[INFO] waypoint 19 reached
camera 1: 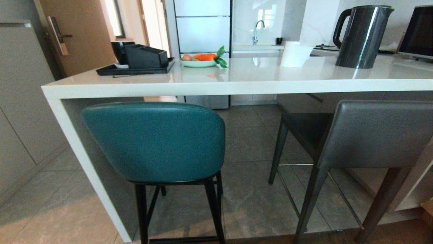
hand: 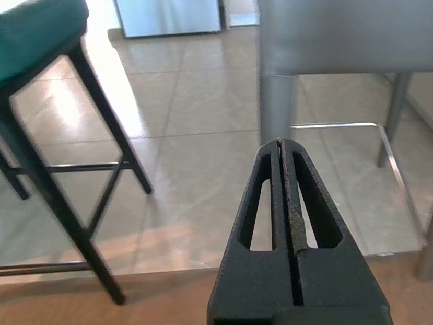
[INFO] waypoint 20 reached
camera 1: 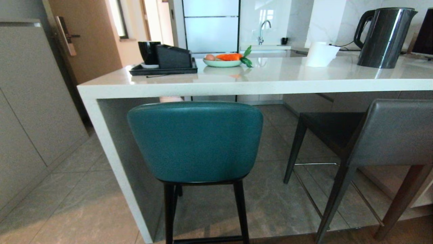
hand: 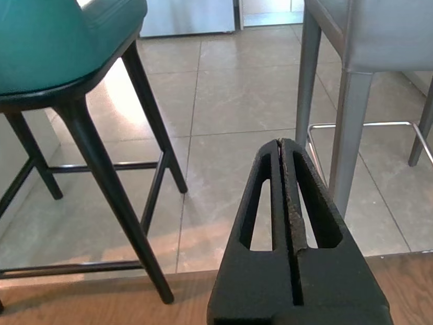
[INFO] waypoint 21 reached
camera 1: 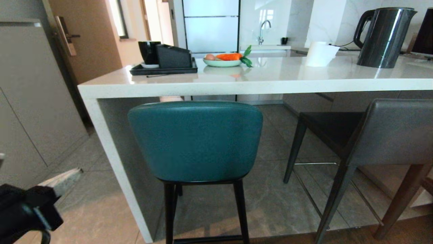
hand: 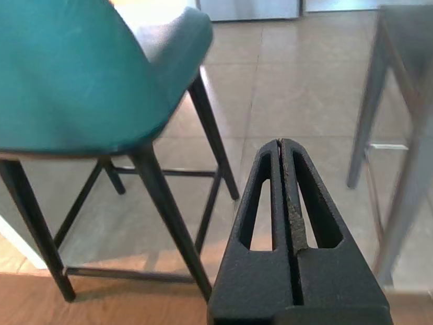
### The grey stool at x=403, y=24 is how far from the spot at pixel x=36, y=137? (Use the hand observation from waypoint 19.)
1357 millimeters

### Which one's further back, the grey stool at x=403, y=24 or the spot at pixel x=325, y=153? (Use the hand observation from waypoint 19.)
The spot at pixel x=325, y=153

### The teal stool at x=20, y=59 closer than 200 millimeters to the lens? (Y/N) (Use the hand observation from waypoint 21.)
N

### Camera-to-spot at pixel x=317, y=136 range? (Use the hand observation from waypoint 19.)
1216 millimeters

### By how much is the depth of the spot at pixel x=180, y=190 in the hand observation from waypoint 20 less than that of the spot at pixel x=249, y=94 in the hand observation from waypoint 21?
452 millimeters

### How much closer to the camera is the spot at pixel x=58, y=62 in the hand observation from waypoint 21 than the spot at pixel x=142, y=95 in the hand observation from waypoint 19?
1226 millimeters

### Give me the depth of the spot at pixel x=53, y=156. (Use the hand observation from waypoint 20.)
1272 millimeters

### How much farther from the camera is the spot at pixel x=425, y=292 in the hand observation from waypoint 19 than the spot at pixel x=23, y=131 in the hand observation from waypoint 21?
258 millimeters

